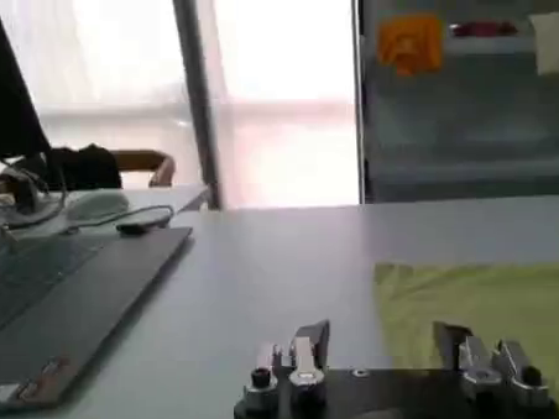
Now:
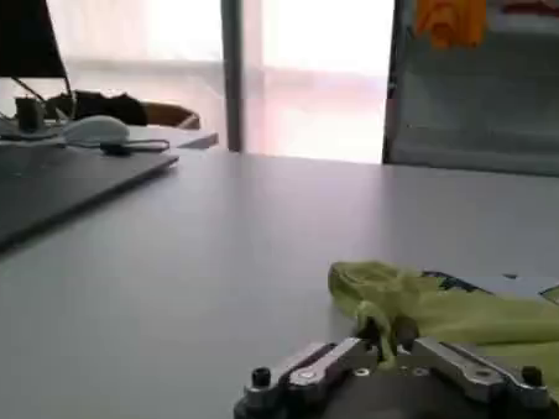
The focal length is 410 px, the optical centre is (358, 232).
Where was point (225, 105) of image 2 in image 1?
[197, 144]
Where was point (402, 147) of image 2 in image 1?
[379, 170]
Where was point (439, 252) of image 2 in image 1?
[457, 303]
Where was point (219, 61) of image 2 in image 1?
[185, 99]
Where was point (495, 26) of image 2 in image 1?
[451, 50]
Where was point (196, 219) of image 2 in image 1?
[238, 299]
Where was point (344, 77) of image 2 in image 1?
[311, 103]
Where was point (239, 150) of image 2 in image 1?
[216, 184]
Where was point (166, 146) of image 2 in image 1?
[170, 213]
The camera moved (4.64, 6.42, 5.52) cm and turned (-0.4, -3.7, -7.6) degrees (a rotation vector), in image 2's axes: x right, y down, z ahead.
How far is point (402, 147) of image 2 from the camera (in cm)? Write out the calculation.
Same point in image 1: (379, 170)
Lens distortion: small
Without the rotation = (379, 170) rotated by (0.4, 3.7, 7.6) degrees = (414, 172)
Shift in y = 172 − 147 = 25 px
Pixels from centre = 172 − 232 = -60 px
Depth = (focal length × move down − pixels from centre × move ahead) ÷ shift = (410 × 6.42 − (-60) × 5.52) ÷ 25 = (2632.2 − (-331.2)) ÷ 25 = 2963.4 ÷ 25 = 118.5 cm
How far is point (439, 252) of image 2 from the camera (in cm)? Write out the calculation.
Same point in image 1: (457, 303)
Lens distortion: small
Without the rotation = (457, 303) rotated by (0.4, 3.7, 7.6) degrees = (475, 316)
Shift in y = 316 − 252 = 64 px
Pixels from centre = 316 − 232 = 84 px
Depth = (focal length × move down − pixels from centre × move ahead) ÷ shift = (410 × 6.42 − 84 × 5.52) ÷ 64 = (2632.2 − 463.68) ÷ 64 = 2168.52 ÷ 64 = 33.9 cm
